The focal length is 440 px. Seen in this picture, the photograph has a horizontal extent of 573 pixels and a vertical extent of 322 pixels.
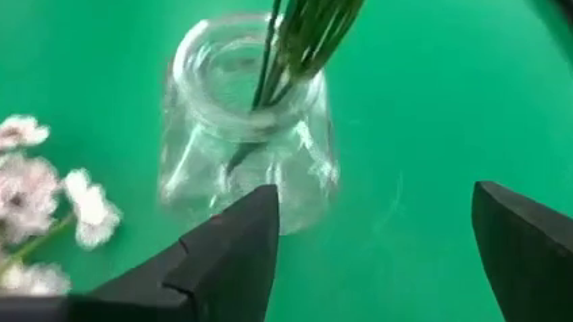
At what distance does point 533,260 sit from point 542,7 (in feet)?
1.146

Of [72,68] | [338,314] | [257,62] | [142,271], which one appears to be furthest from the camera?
[72,68]

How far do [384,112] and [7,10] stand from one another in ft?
0.840

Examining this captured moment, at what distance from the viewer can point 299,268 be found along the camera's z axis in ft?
0.800

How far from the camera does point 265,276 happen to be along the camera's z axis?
0.093 meters

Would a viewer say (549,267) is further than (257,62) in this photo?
No

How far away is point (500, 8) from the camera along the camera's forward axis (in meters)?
0.335

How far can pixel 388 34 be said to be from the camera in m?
0.313

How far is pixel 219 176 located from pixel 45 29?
21.3 cm

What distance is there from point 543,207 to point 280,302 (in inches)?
6.90

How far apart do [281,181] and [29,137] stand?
0.156 metres

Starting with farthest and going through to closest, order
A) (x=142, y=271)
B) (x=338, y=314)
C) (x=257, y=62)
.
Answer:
(x=338, y=314) → (x=257, y=62) → (x=142, y=271)

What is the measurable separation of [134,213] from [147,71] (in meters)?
0.093

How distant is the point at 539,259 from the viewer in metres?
0.073

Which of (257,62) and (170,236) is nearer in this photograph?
(257,62)

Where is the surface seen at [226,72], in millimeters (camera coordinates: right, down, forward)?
(-19, -28, 138)

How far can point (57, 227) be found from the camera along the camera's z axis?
0.776 ft

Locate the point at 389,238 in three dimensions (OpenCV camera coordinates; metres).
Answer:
(0.060, 0.045, 0.253)

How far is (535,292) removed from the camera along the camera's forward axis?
75 mm

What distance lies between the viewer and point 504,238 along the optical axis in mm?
84

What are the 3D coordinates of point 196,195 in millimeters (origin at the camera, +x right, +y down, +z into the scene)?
(-31, 12, 160)

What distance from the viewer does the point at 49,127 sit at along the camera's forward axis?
0.866 ft

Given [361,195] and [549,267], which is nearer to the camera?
[549,267]
